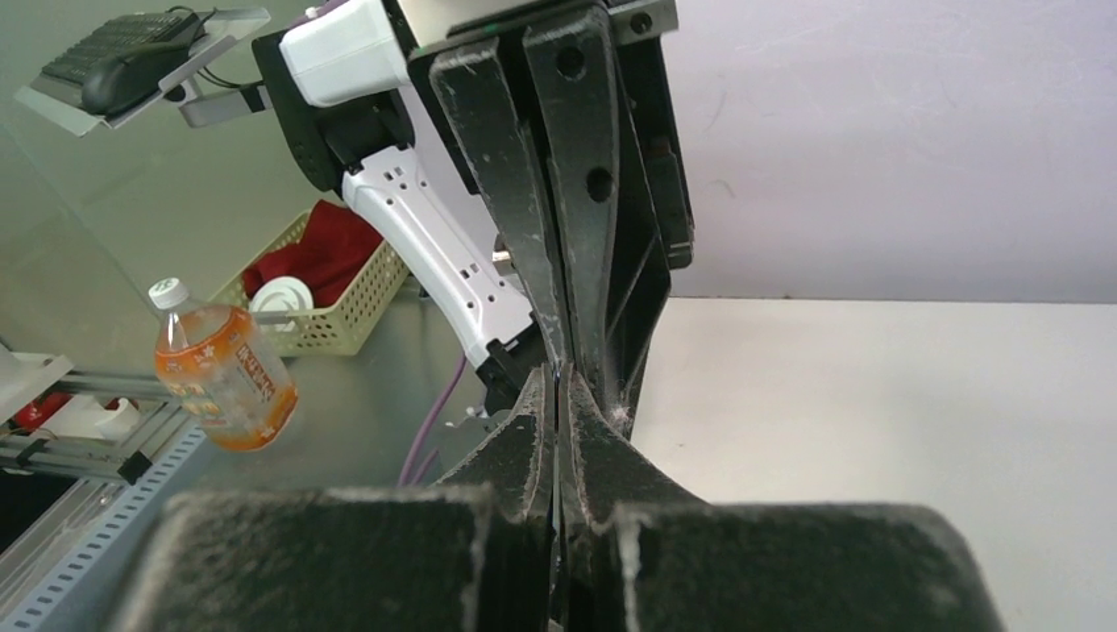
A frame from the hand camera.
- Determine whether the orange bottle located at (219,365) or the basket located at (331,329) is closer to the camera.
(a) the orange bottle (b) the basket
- (a) the orange bottle
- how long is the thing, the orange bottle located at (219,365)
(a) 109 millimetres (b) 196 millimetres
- (b) 196 millimetres
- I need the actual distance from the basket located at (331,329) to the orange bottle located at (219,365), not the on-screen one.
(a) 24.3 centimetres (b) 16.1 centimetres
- (b) 16.1 centimetres
